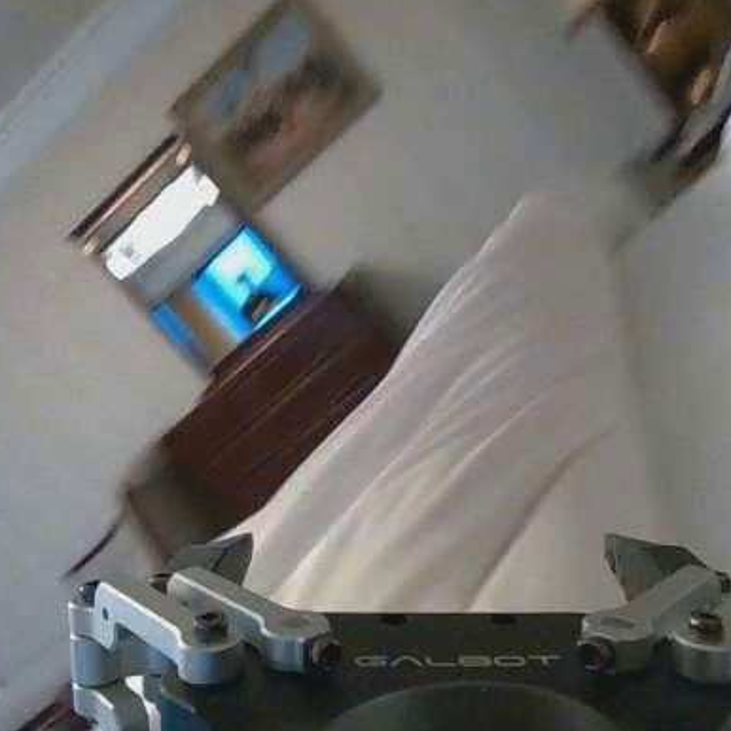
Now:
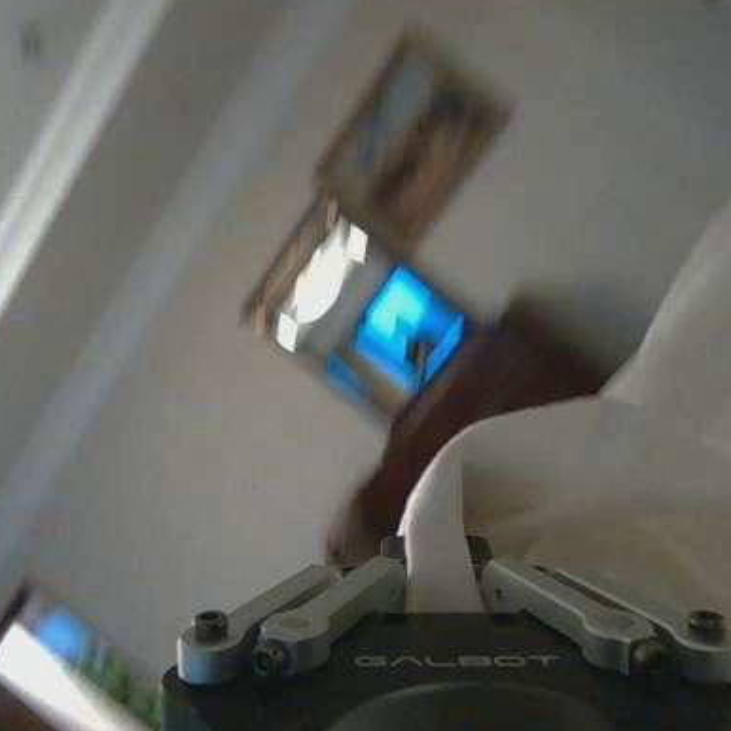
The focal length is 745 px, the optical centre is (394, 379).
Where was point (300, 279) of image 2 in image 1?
[141, 214]
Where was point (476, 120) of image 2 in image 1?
[346, 91]
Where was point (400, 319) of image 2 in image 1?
[242, 274]
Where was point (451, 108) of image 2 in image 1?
[324, 74]
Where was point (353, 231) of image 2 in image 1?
[203, 178]
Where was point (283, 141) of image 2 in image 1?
[144, 65]
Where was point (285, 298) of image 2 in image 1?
[121, 228]
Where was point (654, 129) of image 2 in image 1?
[507, 140]
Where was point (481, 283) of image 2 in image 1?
[323, 250]
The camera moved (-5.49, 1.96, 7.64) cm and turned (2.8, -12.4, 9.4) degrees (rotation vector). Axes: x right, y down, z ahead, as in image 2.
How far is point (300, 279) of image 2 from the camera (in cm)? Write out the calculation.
Same point in image 1: (141, 214)
Lens distortion: small
Without the rotation = (141, 214) rotated by (-2.8, 12.4, -9.4) degrees = (293, 287)
Parallax in y = 287 − 279 = 8 px, too small to triangulate
Depth by eye ≈ 349.1 cm
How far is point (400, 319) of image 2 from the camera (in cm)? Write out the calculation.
Same point in image 1: (242, 274)
Lens distortion: small
Without the rotation = (242, 274) rotated by (-2.8, 12.4, -9.4) degrees = (393, 325)
Parallax in x = 393 − 400 = -7 px, too small to triangulate
Depth by eye ≈ 345.4 cm
